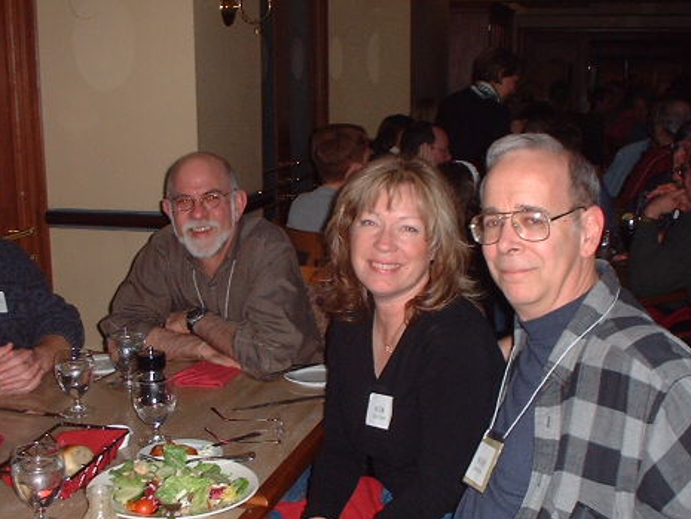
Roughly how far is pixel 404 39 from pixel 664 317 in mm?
4280

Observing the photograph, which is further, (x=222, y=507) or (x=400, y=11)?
(x=400, y=11)

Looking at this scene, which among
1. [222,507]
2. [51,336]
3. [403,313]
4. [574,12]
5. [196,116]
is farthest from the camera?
[574,12]

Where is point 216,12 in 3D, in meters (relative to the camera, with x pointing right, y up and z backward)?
(-0.63, 1.21, -4.36)

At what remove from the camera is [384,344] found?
2.06 meters

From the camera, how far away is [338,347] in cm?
211

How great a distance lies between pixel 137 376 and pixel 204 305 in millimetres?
726

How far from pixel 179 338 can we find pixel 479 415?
41.6 inches

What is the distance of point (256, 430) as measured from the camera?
2005mm

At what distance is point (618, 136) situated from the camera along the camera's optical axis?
9.62 metres

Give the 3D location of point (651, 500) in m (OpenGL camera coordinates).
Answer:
(0.44, -0.35, -1.27)

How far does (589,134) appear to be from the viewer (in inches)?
287

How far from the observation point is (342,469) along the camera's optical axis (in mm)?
2034

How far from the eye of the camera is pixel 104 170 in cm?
439

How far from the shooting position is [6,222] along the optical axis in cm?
424

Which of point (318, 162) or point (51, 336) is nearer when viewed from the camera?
point (51, 336)

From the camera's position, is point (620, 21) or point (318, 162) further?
point (620, 21)

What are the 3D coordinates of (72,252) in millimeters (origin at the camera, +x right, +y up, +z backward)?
(-1377, 37, -4476)

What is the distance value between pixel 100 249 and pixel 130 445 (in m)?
2.70

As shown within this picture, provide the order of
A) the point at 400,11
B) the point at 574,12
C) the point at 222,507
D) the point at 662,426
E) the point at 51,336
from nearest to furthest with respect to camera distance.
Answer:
the point at 662,426 → the point at 222,507 → the point at 51,336 → the point at 400,11 → the point at 574,12

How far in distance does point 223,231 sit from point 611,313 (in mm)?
1552

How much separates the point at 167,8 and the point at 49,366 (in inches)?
90.0

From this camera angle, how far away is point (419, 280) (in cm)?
201
